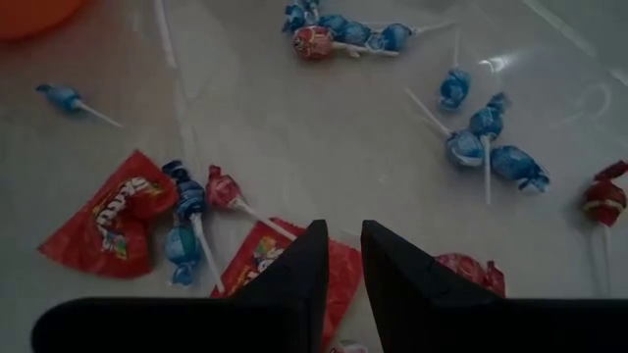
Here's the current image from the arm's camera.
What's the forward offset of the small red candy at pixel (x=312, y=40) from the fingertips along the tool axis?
18.4 cm.
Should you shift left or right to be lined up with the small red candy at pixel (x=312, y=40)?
Left.
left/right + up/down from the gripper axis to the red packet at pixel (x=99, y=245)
13.7 cm to the left, 4.6 cm down.
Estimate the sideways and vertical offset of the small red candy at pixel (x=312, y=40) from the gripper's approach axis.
1.4 cm to the left, 7.0 cm up.
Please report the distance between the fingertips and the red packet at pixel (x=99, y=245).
15.7 cm.
